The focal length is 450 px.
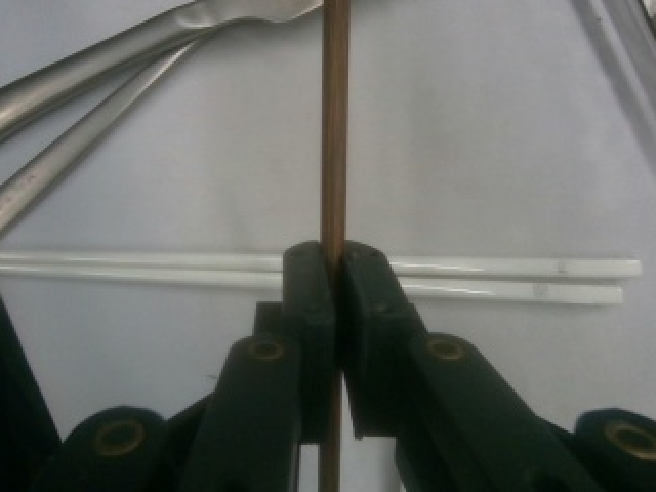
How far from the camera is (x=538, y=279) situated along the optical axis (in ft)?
0.578

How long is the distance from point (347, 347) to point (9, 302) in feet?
0.429

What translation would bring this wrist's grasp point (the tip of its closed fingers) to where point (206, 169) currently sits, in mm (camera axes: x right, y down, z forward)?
(-44, -35, 47)

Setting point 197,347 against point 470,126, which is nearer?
point 197,347

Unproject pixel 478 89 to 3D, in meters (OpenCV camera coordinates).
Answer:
(0.058, -0.061, 0.177)

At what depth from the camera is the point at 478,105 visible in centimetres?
17.7

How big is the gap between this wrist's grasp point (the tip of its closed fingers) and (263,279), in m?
0.052

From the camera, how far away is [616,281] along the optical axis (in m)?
0.181

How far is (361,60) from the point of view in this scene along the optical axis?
0.171 m

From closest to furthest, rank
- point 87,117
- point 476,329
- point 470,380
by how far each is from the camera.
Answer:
point 470,380 → point 87,117 → point 476,329

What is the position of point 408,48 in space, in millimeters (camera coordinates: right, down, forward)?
(31, -76, 174)

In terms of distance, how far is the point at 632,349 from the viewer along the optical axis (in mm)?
180

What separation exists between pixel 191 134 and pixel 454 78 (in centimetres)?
10.2

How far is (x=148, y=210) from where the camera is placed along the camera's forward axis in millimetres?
155

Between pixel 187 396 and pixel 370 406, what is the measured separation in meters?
0.101

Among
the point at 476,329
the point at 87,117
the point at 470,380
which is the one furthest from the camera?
the point at 476,329

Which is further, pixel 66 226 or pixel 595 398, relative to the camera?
pixel 595 398

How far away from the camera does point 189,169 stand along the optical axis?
0.158 m

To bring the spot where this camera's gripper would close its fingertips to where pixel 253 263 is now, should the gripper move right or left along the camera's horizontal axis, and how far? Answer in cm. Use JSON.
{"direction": "left", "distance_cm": 2.6}

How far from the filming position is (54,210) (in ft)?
0.492

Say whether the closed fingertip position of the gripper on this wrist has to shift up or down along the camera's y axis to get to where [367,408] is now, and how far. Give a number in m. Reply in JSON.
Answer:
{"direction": "down", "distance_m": 0.020}

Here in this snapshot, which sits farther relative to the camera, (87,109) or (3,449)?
(3,449)

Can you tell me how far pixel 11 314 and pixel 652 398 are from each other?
239mm

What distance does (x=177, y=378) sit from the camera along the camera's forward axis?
0.153 m

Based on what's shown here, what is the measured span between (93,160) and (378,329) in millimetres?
130

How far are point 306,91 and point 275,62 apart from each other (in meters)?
0.016

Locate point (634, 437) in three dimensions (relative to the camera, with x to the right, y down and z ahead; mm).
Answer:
(36, 23, 56)
